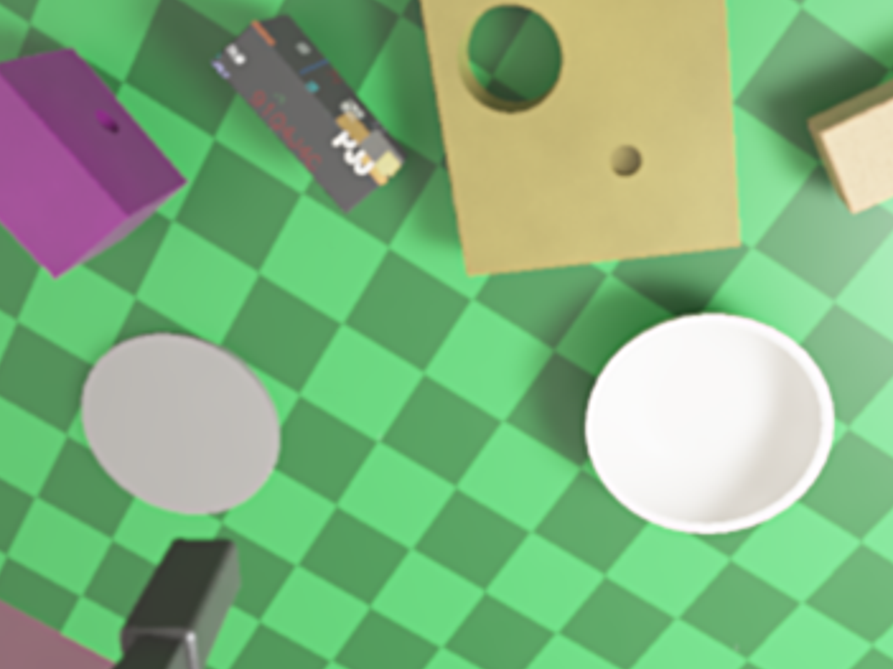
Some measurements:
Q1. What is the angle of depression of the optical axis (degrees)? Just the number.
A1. 66

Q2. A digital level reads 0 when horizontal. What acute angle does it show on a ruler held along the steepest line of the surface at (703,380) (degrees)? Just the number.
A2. 0

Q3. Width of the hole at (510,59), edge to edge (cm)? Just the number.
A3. 4

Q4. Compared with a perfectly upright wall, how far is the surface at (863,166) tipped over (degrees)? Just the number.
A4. 90

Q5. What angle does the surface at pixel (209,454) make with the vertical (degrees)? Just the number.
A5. 90

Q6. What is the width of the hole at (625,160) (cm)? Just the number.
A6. 1

